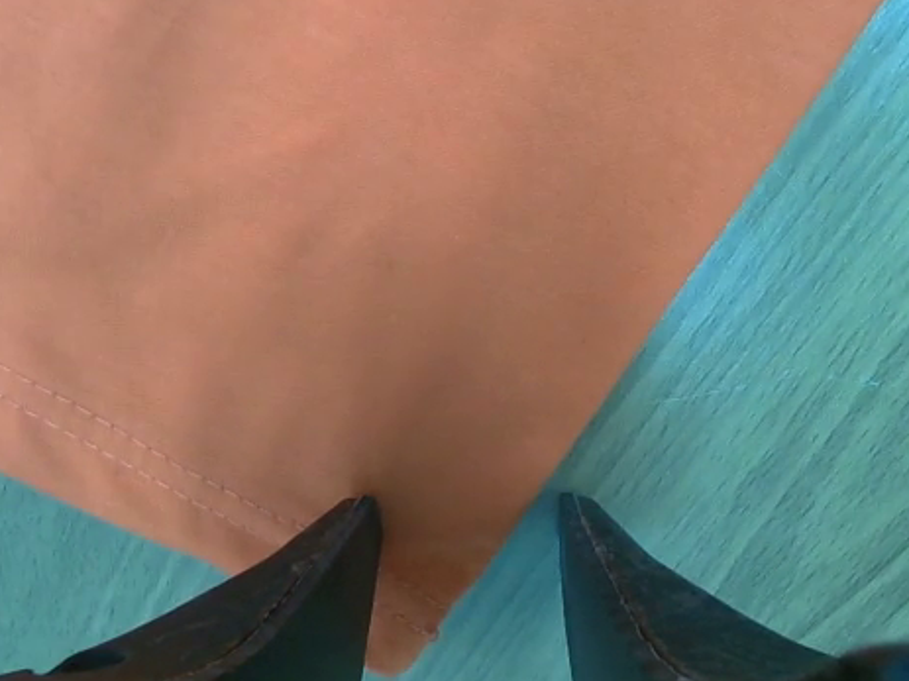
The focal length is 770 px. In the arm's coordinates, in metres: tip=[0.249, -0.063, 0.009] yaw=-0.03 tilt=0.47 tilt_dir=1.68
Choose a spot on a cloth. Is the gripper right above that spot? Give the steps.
Cloth: at (252, 236)
Spot straight below the gripper: (466, 508)
Offset right in the picture: about -0.035 m
Offset up in the picture: about 0.053 m
Picture right, in the arm's axes = (cos(yaw), sin(yaw)) = (cos(-0.03), sin(-0.03)) = (1.000, -0.030)
Picture up, in the arm's axes = (-sin(yaw), cos(yaw)) = (0.030, 1.000)
Move = offset right * picture right + offset up * picture up = -0.035 * (1.000, -0.030) + 0.053 * (0.030, 1.000) = (-0.033, 0.054) m
Target = tip + move = (0.249, -0.063) + (-0.033, 0.054) = (0.216, -0.009) m
Distance to move = sqrt((-0.033)^2 + 0.054^2) = 0.063 m
Lined up (within 0.02 m)? 0.063 >= 0.02, so no
